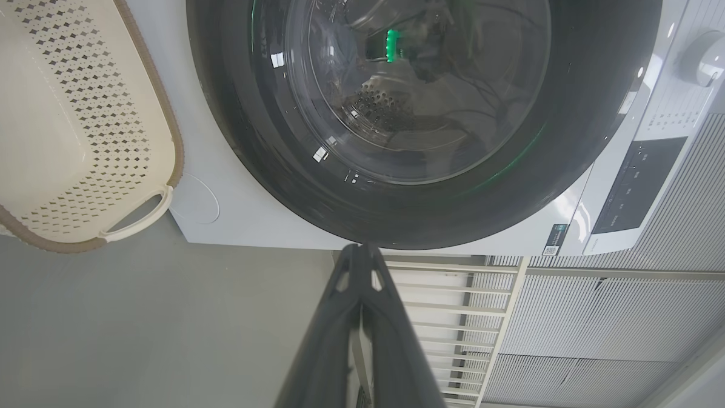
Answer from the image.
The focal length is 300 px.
### How far does pixel (183, 127) lie from the point of view of this shot? [cm]
Approx. 42.0 centimetres

### Measured from the camera, is pixel (420, 215) farther than pixel (634, 5)? Reply YES or NO.
YES

### Nearer to camera: pixel (666, 43), or pixel (71, 84)?
Pixel (666, 43)

### how far away is pixel (260, 88) from the camera in this shot
[cm]
Approx. 33.2 centimetres

### Say how far pixel (420, 215) is from pixel (537, 44). [cm]
Approx. 23.0 centimetres

